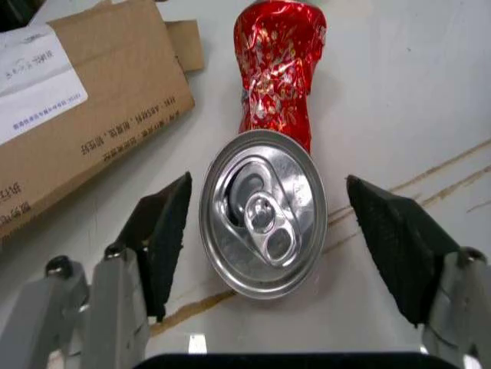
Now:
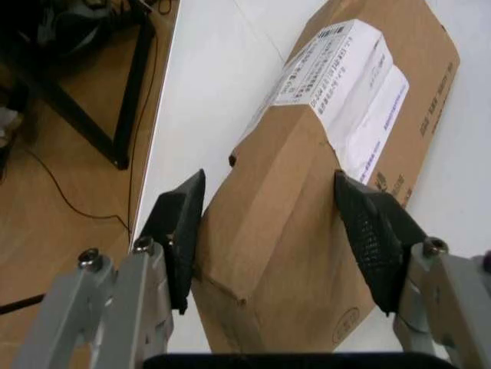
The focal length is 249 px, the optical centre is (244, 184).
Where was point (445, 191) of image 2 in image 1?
[154, 182]
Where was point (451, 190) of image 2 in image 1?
[159, 180]
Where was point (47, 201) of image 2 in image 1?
out of view
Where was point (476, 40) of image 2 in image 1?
[229, 54]
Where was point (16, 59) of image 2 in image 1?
out of view
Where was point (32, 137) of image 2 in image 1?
out of view
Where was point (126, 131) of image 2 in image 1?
hidden
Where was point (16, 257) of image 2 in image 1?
out of view
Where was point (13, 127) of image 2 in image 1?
out of view
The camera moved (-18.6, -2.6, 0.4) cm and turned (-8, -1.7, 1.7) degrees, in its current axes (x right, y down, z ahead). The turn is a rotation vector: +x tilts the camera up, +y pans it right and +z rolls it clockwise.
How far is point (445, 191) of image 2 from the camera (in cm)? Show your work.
In image 1: (154, 182)
Lens distortion: small
Corrected for the turn = (154, 182) rotated by (8, 1.7, -1.7) degrees = (161, 150)
Disparity in x = 161 - 445 = -284 px
Pixels from centre = 161 - 244 = -83 px
Depth = (focal length * move right - pixels from centre * move ahead) / disparity = (249 * (-18.6) - (-83) * 0.4) / (-284) = (-4631.4 - (-33.2)) / (-284) = -4598.2 / (-284) = 16.2 cm
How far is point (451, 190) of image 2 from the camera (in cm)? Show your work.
In image 1: (159, 180)
Lens distortion: small
Corrected for the turn = (159, 180) rotated by (8, 1.7, -1.7) degrees = (166, 148)
Disparity in x = 166 - 451 = -285 px
Pixels from centre = 166 - 244 = -78 px
Depth = (focal length * move right - pixels from centre * move ahead) / disparity = (249 * (-18.6) - (-78) * 0.4) / (-285) = (-4631.4 - (-31.2)) / (-285) = -4600.2 / (-285) = 16.1 cm
